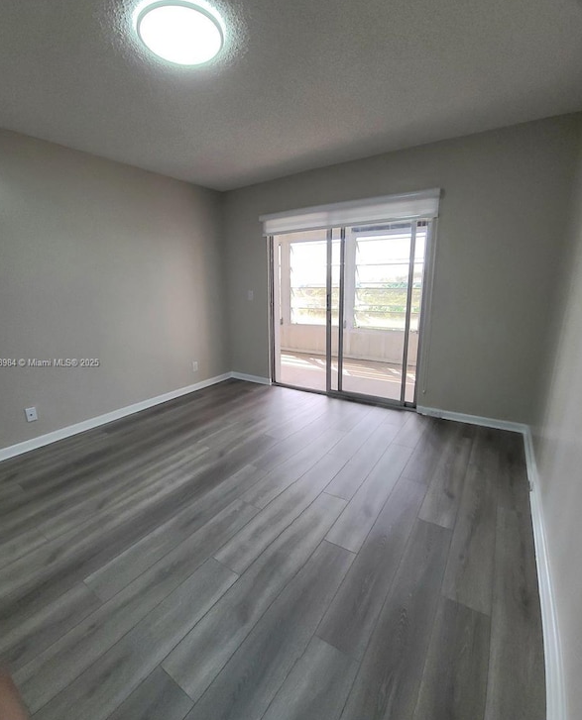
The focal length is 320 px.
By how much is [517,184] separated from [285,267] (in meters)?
4.15

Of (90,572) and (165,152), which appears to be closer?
(90,572)

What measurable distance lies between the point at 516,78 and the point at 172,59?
6.49 ft

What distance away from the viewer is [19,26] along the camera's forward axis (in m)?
1.46

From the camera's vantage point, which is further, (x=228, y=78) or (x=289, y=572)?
(x=228, y=78)

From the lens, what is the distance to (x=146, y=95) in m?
2.00

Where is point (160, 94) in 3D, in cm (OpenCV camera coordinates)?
(-81, -165, 199)

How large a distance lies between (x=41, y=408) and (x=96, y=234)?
1687 mm

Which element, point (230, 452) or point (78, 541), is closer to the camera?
point (78, 541)

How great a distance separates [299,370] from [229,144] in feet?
10.9

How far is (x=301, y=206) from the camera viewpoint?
3.68m

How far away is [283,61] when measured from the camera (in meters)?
1.74

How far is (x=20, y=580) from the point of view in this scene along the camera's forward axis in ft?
5.01

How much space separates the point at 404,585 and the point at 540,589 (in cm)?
60

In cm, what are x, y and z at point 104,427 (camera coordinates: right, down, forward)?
(-189, 68, 321)

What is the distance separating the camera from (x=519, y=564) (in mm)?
1592

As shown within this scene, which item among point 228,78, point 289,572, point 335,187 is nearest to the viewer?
point 289,572

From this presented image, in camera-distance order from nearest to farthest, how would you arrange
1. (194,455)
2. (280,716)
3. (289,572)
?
(280,716), (289,572), (194,455)

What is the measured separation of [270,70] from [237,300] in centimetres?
291

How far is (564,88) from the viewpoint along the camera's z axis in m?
2.04

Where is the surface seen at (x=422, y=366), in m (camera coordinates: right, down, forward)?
(1.36, 0.07, 3.31)

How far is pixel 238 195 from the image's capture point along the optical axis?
4.18 m

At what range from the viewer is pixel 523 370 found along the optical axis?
2.82m
